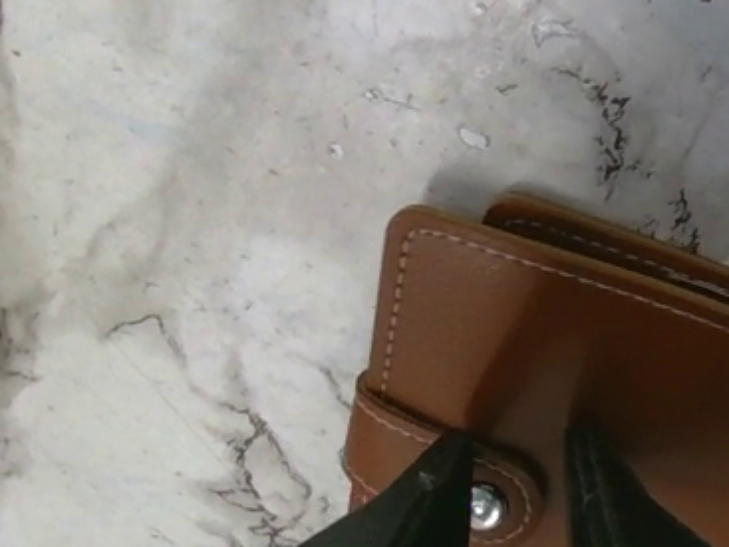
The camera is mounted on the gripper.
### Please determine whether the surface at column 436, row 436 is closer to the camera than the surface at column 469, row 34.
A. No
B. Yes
A

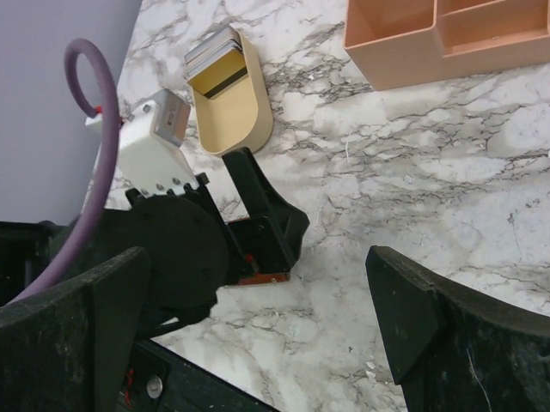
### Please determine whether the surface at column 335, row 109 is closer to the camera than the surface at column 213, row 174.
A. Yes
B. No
A

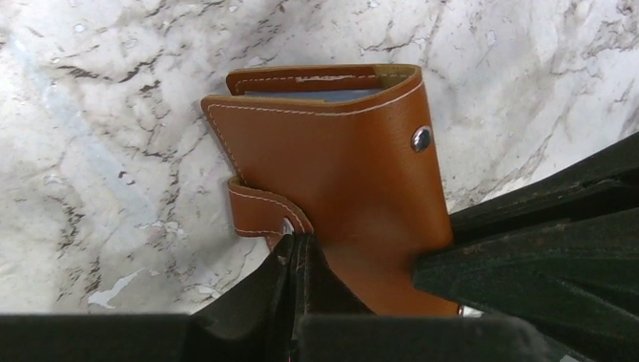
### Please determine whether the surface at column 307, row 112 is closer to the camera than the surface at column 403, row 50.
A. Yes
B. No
A

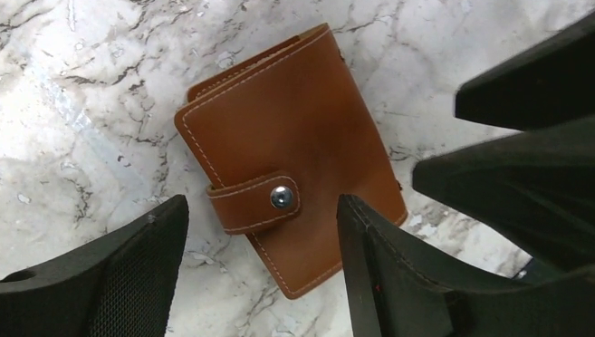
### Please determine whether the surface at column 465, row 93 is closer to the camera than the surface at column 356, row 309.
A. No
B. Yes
A

